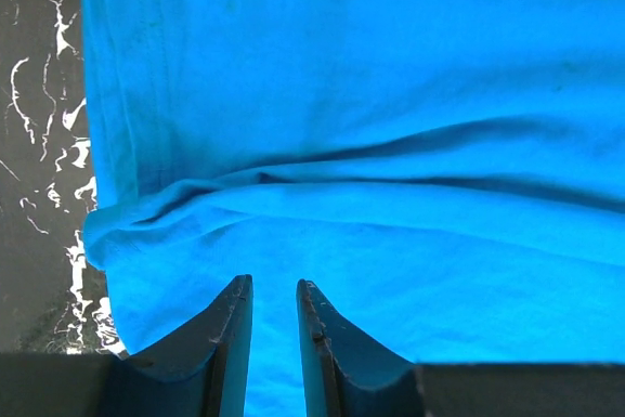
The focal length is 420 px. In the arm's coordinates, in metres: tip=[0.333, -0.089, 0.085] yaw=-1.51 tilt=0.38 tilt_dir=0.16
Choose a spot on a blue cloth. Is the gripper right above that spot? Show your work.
Blue cloth: at (400, 139)
Going straight down, the gripper lands at: (281, 217)
Error right in the image: about 0.051 m
Error up in the image: about 0.037 m
Image right, in the arm's axes = (cos(yaw), sin(yaw)) = (cos(-1.51), sin(-1.51)) = (0.061, -0.998)
Image up, in the arm's axes = (-sin(yaw), cos(yaw)) = (0.998, 0.061)
Move = error right * image right + error up * image up = 0.051 * (0.061, -0.998) + 0.037 * (0.998, 0.061) = (0.040, -0.049) m
Target = tip + move = (0.333, -0.089) + (0.040, -0.049) = (0.373, -0.138) m
Length of the move = sqrt(0.040^2 + (-0.049)^2) = 0.063 m
Lined up (within 0.02 m)? 0.063 >= 0.02, so no
